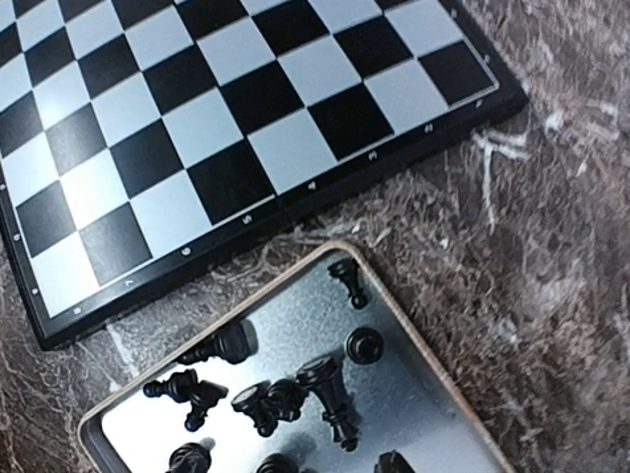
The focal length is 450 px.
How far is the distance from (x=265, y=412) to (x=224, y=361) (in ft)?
0.102

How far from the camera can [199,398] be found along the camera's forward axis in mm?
192

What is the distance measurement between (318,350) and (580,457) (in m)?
0.160

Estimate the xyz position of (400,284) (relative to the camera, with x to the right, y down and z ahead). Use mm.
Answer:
(41, 23, 216)

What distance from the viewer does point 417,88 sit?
0.214 meters

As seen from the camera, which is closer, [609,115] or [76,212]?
[76,212]

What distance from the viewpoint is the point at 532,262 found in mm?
217

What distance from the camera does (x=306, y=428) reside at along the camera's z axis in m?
0.205

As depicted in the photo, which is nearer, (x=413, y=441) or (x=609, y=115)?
(x=413, y=441)

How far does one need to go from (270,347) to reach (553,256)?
15.3cm

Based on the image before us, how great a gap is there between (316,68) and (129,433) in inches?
8.19

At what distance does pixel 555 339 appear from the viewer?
21.0 centimetres

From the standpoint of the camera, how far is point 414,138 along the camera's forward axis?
0.210m

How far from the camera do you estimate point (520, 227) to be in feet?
0.720

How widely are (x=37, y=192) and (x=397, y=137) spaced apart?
186 millimetres

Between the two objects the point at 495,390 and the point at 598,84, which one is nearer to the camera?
the point at 495,390

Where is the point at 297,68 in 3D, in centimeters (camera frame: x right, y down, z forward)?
(-0.8, -8.4, 21.5)

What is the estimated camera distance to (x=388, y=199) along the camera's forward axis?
222 mm

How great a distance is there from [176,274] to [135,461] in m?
0.102

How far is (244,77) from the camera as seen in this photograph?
215mm

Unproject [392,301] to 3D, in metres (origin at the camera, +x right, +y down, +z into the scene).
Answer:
(0.035, 0.029, 0.203)
